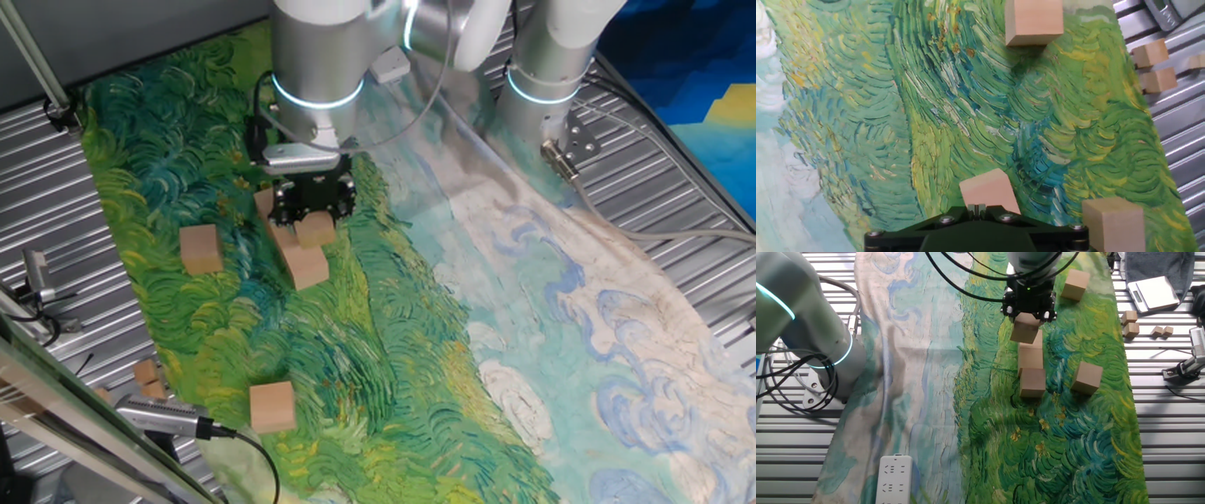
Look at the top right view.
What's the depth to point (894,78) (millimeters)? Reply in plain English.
The camera depth at point (894,78) is 420 millimetres.
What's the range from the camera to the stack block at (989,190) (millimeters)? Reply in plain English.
The estimated depth of the stack block at (989,190) from the camera is 384 millimetres.
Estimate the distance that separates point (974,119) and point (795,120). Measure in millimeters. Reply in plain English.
The 3D distance between point (974,119) and point (795,120) comes to 228 millimetres.
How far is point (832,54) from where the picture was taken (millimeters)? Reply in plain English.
From the viewpoint of this photo, point (832,54) is 408 millimetres away.
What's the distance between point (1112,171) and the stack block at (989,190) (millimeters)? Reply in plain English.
Taking depth into account, point (1112,171) and the stack block at (989,190) are 197 millimetres apart.
